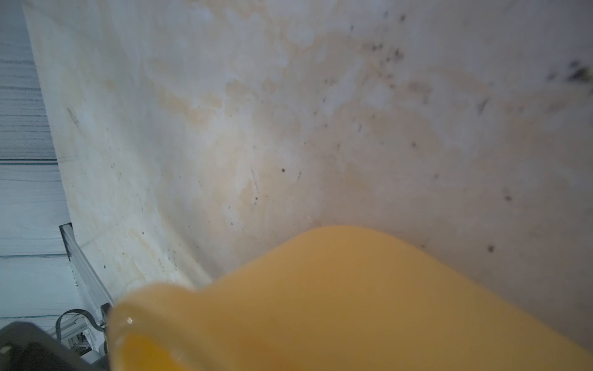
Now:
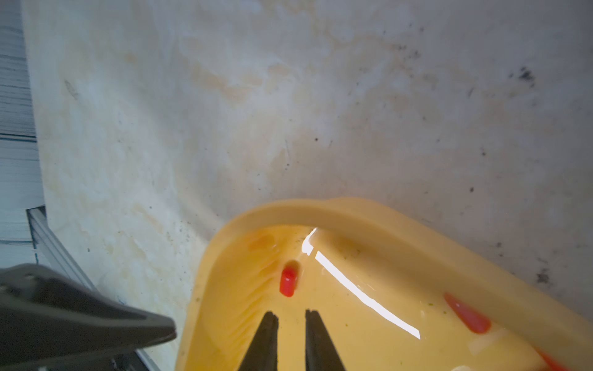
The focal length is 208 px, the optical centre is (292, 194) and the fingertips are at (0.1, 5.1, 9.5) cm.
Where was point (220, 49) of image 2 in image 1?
[179, 69]
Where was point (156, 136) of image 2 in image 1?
[138, 162]
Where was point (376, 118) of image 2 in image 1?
[350, 145]
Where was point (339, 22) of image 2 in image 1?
[296, 21]
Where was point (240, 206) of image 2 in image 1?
[216, 239]
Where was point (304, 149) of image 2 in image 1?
[271, 182]
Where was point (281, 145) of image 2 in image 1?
[248, 176]
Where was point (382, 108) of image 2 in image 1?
[356, 131]
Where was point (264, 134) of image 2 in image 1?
[230, 162]
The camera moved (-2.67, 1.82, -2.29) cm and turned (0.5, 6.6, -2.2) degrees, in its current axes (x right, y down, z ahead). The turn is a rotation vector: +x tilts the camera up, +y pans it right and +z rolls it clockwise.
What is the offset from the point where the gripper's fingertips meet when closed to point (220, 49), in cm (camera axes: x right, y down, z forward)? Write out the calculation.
Same point in image 1: (179, 69)
Lens distortion: small
Without the rotation = (179, 69) rotated by (-0.5, -6.6, 2.2) degrees = (152, 58)
Disparity in x = 152 - 220 = -68 px
Pixels from centre = 152 - 292 = -140 px
Depth = (focal length · move right - pixels from centre · move ahead) / disparity = (208 · (-2.67) - (-140) · (-2.29)) / (-68) = (-555.36 - 320.6) / (-68) = -875.96 / (-68) = 12.9 cm
Right of the camera ≈ -4.5 cm
Down from the camera ≈ -8.4 cm
From the fingertips = (right, down, depth) - fingertips = (-4.5, -8.4, 12.9) - (0.1, 5.1, 9.5) = (-4.6, -13.5, 3.4) cm
Between the fingers? no
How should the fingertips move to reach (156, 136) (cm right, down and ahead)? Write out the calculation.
Same point in image 1: (138, 162)
Lens distortion: small
Without the rotation = (138, 162) rotated by (-0.5, -6.6, 2.2) degrees = (99, 154)
Disparity in x = 99 - 156 = -57 px
Pixels from centre = 99 - 292 = -193 px
Depth = (focal length · move right - pixels from centre · move ahead) / disparity = (208 · (-2.67) - (-193) · (-2.29)) / (-57) = (-555.36 - 441.97) / (-57) = -997.33 / (-57) = 17.5 cm
Right of the camera ≈ -11.5 cm
Down from the camera ≈ -4.6 cm
From the fingertips = (right, down, depth) - fingertips = (-11.5, -4.6, 17.5) - (0.1, 5.1, 9.5) = (-11.6, -9.7, 8.0) cm
Between the fingers? no
